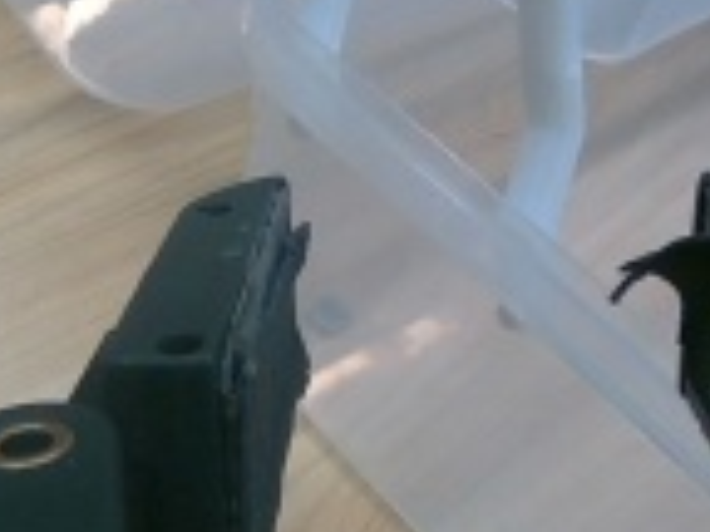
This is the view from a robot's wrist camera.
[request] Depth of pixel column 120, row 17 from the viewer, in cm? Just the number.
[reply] 28.8
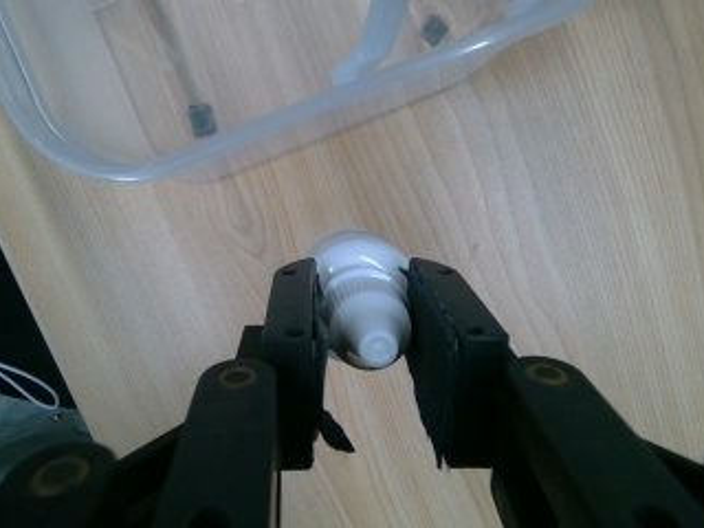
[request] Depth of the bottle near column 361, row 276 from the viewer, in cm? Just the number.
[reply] 10.2
